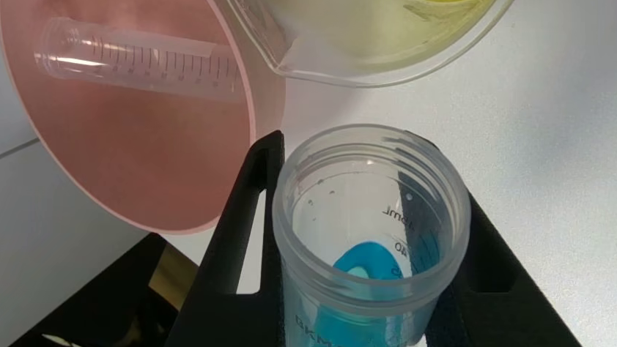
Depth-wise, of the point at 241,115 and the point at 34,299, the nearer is the point at 241,115.
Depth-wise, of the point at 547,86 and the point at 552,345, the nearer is the point at 552,345.
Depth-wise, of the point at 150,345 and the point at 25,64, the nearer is the point at 25,64.
